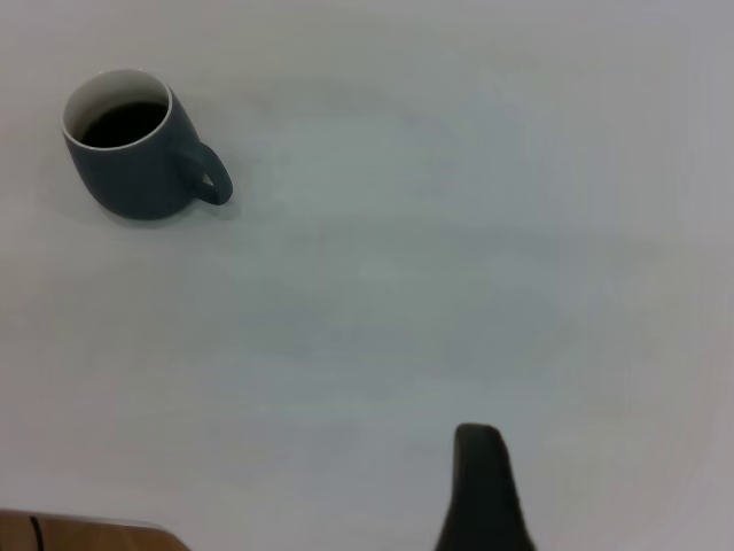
1. Would you say point (x=564, y=67) is behind point (x=242, y=479), depth-wise, from the camera's view? (Y/N)
Y.
2. Would you say point (x=198, y=464) is behind point (x=457, y=78), depth-wise, from the camera's view? (Y/N)
N.
3. Would you say point (x=264, y=95) is behind point (x=604, y=350), depth-wise, from the camera's view? (Y/N)
Y.
4. Could you estimate how far point (x=36, y=138) is from the camera (m)? Round it. Tell me briefly.
I'd estimate 0.60 m.
5. In three-dimensional space, how far apart are point (x=36, y=138) and point (x=264, y=95) (m)? Round it. Tell me briefly.
Around 0.20 m, point to point.
